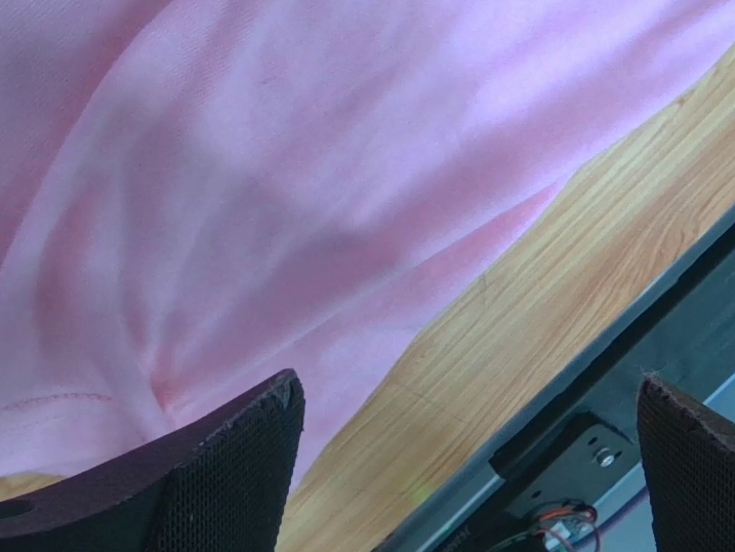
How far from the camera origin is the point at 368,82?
0.519 ft

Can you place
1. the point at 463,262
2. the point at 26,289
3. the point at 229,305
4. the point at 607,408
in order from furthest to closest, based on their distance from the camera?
the point at 607,408
the point at 463,262
the point at 229,305
the point at 26,289

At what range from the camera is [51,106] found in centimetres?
13.4

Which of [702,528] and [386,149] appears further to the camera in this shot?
[386,149]

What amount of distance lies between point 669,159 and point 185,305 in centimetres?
16.8

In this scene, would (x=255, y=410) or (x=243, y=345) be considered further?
(x=243, y=345)

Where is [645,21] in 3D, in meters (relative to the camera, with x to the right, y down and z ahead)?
(0.079, -0.072, 0.182)

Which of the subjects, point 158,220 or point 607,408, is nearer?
point 158,220

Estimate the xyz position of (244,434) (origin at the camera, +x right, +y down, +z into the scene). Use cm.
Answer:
(-2.0, 2.7, 11.4)

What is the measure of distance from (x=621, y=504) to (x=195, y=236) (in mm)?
354

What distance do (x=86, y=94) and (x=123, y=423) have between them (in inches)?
3.63

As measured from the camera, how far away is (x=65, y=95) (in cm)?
13.4

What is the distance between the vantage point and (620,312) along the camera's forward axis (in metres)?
0.277

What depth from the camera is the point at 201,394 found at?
194mm

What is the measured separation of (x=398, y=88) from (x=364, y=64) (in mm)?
11

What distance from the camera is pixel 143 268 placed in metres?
0.163

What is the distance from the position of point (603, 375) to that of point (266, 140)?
8.31 inches

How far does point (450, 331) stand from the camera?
23.0 centimetres

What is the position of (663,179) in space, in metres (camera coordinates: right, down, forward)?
(0.108, -0.036, 0.231)

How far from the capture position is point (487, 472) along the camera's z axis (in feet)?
1.017

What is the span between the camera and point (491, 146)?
18.6 centimetres

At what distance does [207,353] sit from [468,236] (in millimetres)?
83

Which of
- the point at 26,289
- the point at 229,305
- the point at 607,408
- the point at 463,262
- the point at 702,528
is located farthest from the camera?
the point at 607,408
